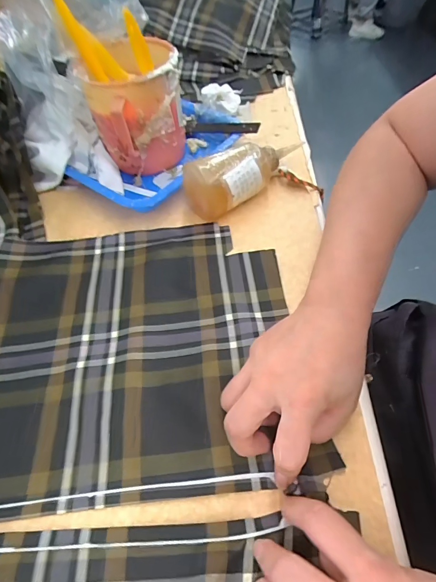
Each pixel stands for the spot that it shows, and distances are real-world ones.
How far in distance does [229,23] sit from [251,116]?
0.219 m

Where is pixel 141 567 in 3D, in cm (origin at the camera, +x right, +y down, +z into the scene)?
(-5.0, 18.0, 22.8)

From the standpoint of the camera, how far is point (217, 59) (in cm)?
61.7

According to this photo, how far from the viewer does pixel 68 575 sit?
0.745 ft

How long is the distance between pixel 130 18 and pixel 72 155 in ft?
0.608

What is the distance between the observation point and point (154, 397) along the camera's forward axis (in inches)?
11.54

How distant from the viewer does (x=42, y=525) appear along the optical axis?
0.801ft

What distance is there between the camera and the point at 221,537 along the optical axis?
0.230 metres

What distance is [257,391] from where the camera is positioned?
23.6 centimetres

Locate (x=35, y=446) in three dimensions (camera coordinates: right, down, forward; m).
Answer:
(-0.145, 0.124, 0.280)

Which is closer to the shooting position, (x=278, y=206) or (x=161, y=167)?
(x=278, y=206)

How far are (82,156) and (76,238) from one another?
128 mm

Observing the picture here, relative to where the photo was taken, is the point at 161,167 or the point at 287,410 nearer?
the point at 287,410

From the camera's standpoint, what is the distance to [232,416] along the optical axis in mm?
236

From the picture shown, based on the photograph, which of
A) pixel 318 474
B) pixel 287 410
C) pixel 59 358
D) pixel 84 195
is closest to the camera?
pixel 287 410

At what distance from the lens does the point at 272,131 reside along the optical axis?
51.6 centimetres

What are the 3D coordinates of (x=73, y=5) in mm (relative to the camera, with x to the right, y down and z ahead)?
(-162, -320, 394)

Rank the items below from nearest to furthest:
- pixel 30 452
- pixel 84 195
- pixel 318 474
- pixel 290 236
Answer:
1. pixel 318 474
2. pixel 30 452
3. pixel 290 236
4. pixel 84 195

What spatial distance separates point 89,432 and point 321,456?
7.10 inches

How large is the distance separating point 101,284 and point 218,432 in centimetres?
20.0

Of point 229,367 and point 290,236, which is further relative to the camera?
point 290,236

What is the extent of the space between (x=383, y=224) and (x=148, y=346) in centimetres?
22.7

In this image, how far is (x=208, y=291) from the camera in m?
0.353
